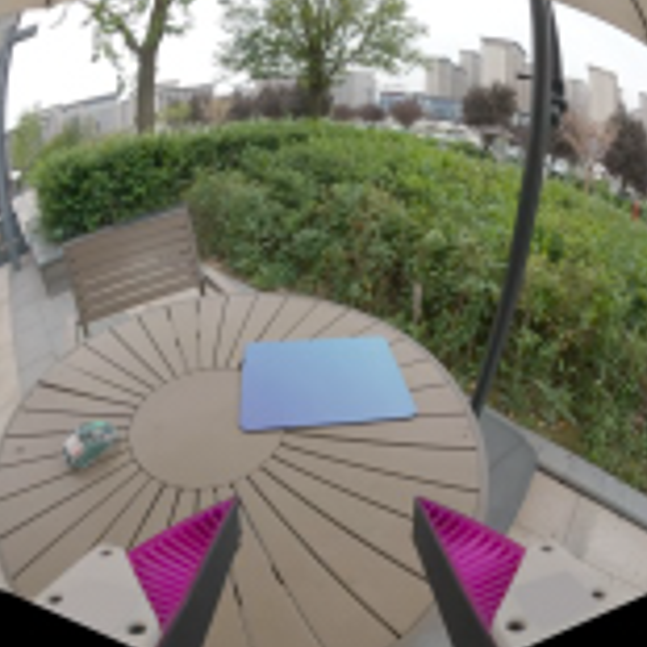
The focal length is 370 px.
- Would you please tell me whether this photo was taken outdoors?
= Yes, it was taken outdoors.
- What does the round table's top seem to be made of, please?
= It seems to be made of wood or wood-like slats.
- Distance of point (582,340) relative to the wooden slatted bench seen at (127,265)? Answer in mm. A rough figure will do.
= 1816
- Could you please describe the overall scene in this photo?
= A gripper with magenta ribbed fingers reaches over a round outdoor table that holds a flat blue rectangular item and a small green and white object. A slatted seat stands beside the table, with green hedges behind it. Trees and city buildings appear in the background under a pale sky.
